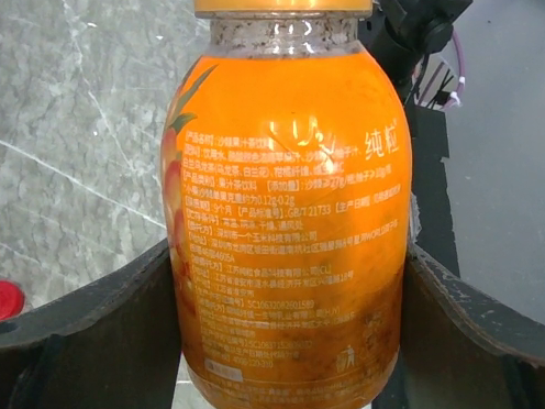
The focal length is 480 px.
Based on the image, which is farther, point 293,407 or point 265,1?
point 293,407

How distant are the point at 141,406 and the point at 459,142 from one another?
20.86 inches

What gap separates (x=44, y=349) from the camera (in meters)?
0.07

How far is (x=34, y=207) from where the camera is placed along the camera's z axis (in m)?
0.41

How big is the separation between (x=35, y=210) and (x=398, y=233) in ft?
1.23

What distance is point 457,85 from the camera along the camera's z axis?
1.937ft

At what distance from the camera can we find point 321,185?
96 mm

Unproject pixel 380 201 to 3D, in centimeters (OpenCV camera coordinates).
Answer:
(2.4, -0.1, 10.3)

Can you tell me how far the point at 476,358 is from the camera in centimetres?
7.5

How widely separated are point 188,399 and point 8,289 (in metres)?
0.16

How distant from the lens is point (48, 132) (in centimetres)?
44.2

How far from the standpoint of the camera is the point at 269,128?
94 millimetres

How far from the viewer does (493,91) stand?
60.9 cm

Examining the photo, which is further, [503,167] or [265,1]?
[503,167]

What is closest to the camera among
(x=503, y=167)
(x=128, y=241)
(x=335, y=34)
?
(x=335, y=34)

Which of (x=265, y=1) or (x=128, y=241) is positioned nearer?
(x=265, y=1)

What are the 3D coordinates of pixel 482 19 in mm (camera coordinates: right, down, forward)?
(313, -275, 668)

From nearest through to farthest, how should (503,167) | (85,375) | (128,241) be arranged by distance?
(85,375)
(128,241)
(503,167)

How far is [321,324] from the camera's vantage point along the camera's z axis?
0.11m

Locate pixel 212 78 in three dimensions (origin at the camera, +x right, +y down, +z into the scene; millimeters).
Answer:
(-12, -27, 101)

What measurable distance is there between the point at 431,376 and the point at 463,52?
622 millimetres

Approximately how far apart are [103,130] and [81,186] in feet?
0.20

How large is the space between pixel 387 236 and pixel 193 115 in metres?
0.05
